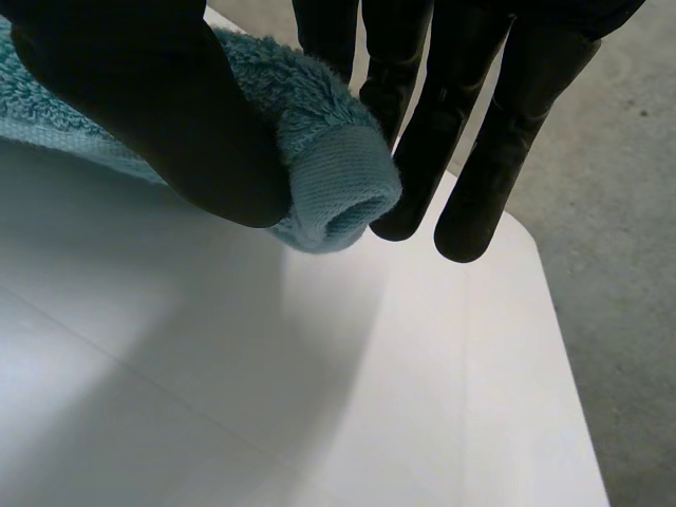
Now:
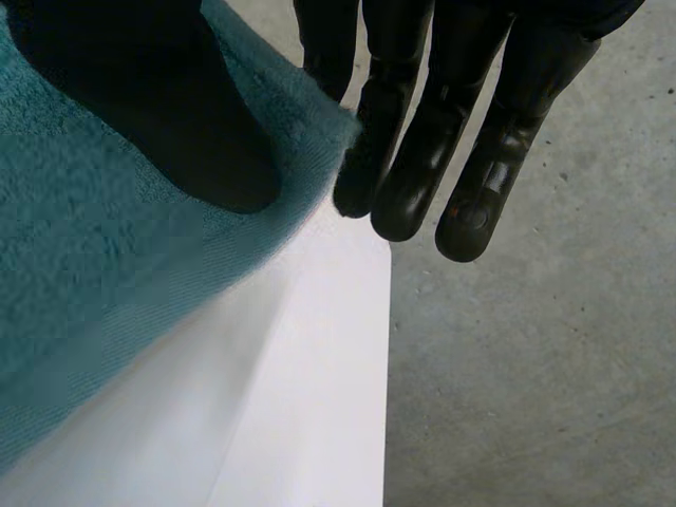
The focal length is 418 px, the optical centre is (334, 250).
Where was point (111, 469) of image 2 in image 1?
[402, 418]
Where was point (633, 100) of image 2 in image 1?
out of view
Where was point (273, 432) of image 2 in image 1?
[489, 396]
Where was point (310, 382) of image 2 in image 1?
[503, 359]
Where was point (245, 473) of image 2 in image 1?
[480, 424]
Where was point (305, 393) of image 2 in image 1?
[503, 367]
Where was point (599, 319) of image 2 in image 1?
out of view
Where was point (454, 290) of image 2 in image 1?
[610, 264]
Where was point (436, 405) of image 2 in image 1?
[620, 384]
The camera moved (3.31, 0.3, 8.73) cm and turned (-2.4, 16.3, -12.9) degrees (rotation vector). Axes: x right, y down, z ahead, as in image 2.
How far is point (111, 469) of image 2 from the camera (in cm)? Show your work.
In image 1: (402, 418)
Lens distortion: small
With the camera's turn undone = (402, 418) rotated by (2.4, -16.3, 12.9) degrees = (246, 397)
Shift in x = 246 - 111 = 135 px
Pixels from centre = 246 - 334 = -88 px
Depth = (focal length * move right - pixels from centre * move ahead) / shift = (418 * 3.31 - (-88) * 8.73) / 135 = (1383.58 - (-768.24)) / 135 = 2151.82 / 135 = 15.9 cm
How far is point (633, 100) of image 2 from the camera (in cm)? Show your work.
In image 1: out of view, so can't triangulate
Depth ~ 50.1 cm
